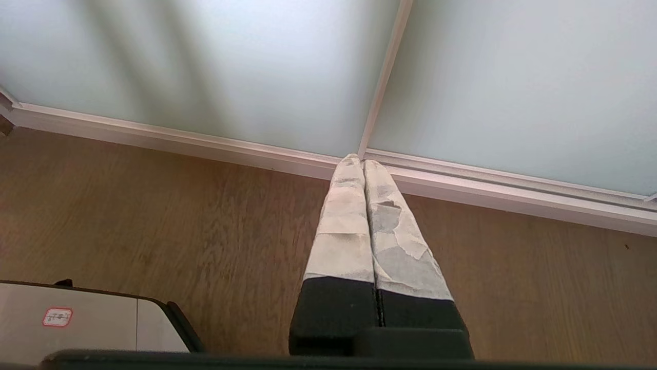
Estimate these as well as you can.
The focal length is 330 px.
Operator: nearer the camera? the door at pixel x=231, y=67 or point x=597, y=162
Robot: The door at pixel x=231, y=67
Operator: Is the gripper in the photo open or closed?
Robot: The gripper is closed, with its two fingers together.
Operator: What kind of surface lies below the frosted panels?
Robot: It is a brown floor that looks like wood.
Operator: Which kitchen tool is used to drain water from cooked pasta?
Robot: A colander
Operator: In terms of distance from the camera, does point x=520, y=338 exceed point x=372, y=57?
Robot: Yes
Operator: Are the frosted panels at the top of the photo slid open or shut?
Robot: They look shut
